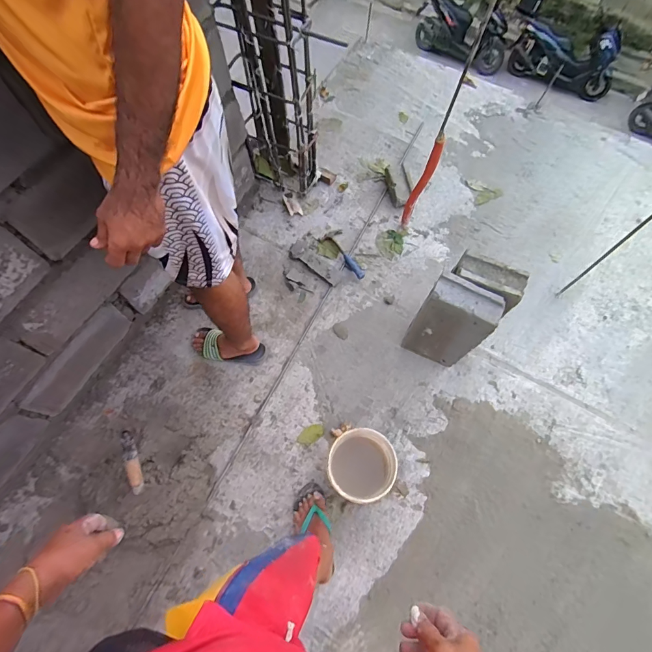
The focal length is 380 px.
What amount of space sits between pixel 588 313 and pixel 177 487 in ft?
5.471

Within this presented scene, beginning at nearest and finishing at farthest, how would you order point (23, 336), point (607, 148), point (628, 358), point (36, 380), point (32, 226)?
point (32, 226) → point (23, 336) → point (36, 380) → point (628, 358) → point (607, 148)

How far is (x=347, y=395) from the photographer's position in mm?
1368

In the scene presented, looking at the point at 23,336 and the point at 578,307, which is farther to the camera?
the point at 578,307

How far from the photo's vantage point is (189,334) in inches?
57.81

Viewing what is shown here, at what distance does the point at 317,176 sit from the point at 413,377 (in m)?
0.996

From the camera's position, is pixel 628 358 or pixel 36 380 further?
pixel 628 358

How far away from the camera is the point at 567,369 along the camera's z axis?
1.438 meters

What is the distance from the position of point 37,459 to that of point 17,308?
1.964 ft

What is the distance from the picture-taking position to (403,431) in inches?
52.31

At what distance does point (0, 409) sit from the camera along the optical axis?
1.062 metres

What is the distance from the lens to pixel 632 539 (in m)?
1.201

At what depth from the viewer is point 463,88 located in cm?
201.0

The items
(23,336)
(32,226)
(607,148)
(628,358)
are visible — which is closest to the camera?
(32,226)

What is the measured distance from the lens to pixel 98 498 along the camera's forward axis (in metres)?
1.157

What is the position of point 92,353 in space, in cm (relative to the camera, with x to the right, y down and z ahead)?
(-79.7, 9.2, 129.9)

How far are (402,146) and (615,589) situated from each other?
189.3 cm

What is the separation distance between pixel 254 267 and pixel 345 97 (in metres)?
1.152

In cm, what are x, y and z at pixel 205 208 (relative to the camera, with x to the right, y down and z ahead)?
(-24.0, -23.5, 76.1)

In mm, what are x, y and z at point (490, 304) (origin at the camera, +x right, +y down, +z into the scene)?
(469, -62, 1086)

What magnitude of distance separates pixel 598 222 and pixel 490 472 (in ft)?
4.194

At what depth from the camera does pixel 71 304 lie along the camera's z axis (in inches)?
44.04

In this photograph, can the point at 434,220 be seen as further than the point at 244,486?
Yes
